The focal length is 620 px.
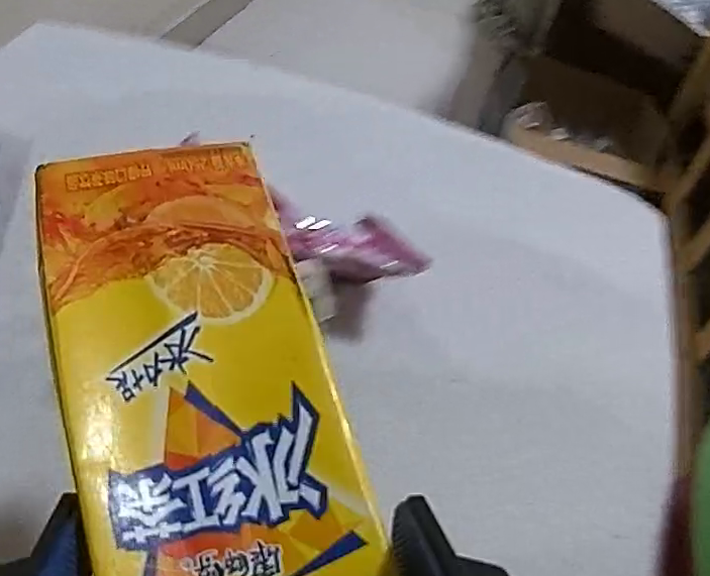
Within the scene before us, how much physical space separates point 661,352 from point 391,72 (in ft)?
3.863

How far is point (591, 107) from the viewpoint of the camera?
1.060 metres

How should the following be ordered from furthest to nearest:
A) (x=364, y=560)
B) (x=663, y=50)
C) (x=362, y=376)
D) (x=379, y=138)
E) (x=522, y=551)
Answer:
(x=663, y=50)
(x=379, y=138)
(x=362, y=376)
(x=522, y=551)
(x=364, y=560)

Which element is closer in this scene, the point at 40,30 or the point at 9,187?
the point at 9,187

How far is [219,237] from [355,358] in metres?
0.176

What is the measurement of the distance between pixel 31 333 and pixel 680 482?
0.349 m

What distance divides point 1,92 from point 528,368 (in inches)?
16.15

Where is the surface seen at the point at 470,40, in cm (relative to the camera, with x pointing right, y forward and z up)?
(33.3, 159.8, 67.6)

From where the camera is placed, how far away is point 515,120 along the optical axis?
0.983 metres

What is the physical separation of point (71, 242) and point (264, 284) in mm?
44

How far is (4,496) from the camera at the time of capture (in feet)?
0.725

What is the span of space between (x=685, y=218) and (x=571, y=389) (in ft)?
2.303

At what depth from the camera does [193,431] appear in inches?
4.38

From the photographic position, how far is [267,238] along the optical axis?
13.9 cm

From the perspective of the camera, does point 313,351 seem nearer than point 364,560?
No

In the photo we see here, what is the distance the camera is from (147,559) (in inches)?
3.74

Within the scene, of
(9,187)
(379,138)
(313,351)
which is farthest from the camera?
(379,138)

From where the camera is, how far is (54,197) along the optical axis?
13.0 centimetres

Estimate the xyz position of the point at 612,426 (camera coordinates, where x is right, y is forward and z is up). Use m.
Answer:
(0.141, 0.309, -0.070)

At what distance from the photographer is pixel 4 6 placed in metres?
0.717

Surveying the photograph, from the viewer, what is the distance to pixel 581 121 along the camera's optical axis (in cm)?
107.4

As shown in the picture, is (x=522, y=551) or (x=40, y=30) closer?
(x=522, y=551)

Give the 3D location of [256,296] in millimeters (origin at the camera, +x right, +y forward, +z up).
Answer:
(-21, 131, -2)
